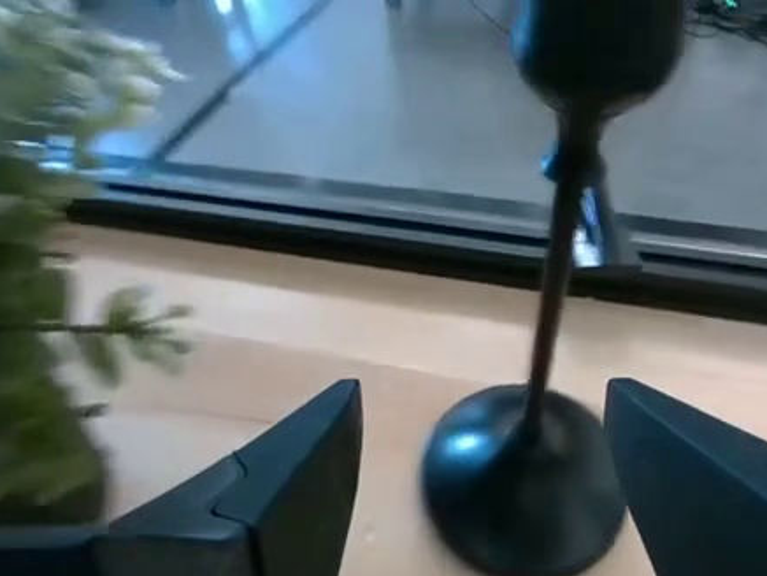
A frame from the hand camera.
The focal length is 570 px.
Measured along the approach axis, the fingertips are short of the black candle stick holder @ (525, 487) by 0.05 m.
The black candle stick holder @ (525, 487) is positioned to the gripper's right.
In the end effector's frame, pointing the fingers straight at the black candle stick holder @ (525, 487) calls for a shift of 0.02 m right and 0.06 m down.
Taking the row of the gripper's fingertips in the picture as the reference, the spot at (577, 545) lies below it.
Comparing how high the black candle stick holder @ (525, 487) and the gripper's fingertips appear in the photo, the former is lower.
